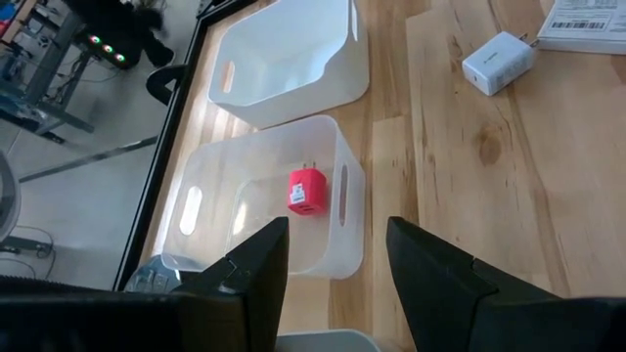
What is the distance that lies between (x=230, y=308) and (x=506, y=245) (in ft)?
0.840

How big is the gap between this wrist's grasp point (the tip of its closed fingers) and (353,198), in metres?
0.185

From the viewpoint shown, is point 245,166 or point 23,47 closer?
point 245,166

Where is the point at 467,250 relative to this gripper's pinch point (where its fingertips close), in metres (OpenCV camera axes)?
(0.114, 0.040, 0.149)

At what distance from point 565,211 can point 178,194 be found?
366mm

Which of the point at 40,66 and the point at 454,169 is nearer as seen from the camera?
the point at 454,169

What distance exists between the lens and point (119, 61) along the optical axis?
3.463 metres

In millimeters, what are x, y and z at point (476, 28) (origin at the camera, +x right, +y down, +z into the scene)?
(176, -163, 341)

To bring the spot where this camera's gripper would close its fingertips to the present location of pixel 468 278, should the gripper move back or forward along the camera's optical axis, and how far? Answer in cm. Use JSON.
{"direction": "back", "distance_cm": 4.5}

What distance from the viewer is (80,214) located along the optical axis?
2.614m

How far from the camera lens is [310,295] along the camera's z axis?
1.020 feet

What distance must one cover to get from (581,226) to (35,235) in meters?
3.822

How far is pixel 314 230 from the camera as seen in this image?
339 millimetres

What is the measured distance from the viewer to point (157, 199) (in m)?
0.511

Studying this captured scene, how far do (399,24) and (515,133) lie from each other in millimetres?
212

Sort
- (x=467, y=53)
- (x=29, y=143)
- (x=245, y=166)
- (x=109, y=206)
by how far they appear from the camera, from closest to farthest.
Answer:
(x=467, y=53) → (x=245, y=166) → (x=109, y=206) → (x=29, y=143)

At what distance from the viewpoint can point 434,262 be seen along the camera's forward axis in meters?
0.073

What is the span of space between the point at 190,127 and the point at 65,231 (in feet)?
9.333

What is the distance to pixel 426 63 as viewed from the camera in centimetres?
35.6

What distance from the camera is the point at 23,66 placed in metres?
3.051

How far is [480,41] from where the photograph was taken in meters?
0.332

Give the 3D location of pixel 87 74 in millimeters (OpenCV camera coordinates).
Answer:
(-2654, -1212, 3651)

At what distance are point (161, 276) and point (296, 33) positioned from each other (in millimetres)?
367

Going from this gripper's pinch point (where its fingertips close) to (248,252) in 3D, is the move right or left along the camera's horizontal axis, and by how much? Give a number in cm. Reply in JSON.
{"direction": "left", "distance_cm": 2.6}

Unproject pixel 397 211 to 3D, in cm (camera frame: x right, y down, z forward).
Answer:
(7.8, 3.1, 30.2)

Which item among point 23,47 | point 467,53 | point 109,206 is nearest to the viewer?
point 467,53

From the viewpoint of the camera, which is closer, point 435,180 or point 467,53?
point 435,180
